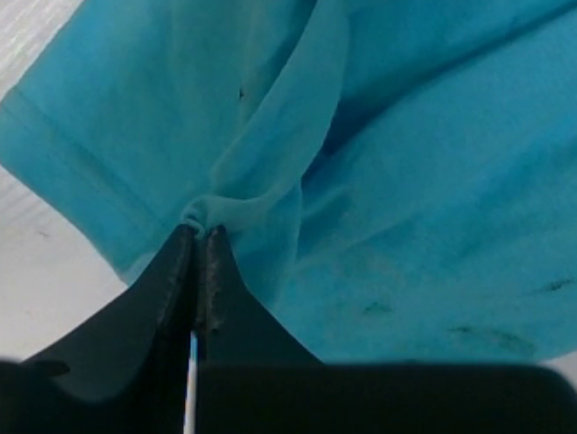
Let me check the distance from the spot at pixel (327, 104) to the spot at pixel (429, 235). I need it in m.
0.051 m.

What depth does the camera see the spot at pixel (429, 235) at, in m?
0.204 m.

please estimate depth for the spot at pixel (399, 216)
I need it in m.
0.198 m.

